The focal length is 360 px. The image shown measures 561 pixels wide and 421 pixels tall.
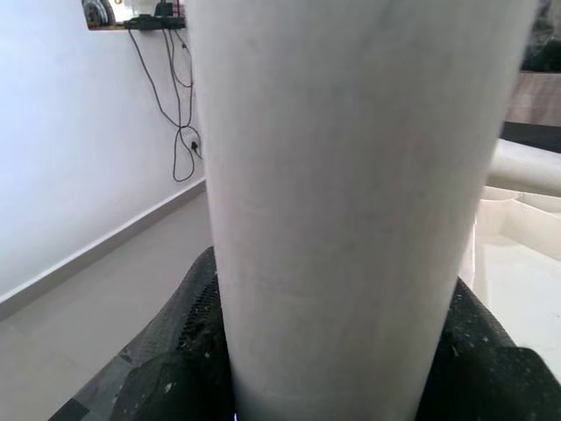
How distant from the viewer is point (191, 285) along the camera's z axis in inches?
2.78

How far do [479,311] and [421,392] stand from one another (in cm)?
1.8

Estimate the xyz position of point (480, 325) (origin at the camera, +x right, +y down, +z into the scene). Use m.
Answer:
(0.036, 0.021, 0.064)

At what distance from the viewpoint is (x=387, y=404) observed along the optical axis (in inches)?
2.37

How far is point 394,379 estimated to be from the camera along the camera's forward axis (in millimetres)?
60

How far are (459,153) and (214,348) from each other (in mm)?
49

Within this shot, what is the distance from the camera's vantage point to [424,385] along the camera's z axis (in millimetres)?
65

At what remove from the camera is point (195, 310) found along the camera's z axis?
0.065 meters

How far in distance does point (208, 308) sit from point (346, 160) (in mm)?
37

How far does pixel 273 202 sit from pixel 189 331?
0.089ft

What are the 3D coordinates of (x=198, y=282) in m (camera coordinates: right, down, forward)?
(-0.017, 0.015, 0.071)

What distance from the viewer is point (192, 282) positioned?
7.2 cm

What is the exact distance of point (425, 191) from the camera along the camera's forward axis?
0.172ft

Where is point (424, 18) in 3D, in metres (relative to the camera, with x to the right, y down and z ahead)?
(0.017, -0.023, 0.043)

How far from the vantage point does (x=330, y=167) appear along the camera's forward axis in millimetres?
50

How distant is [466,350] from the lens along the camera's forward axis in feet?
0.200

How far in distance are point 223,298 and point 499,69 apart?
0.053m
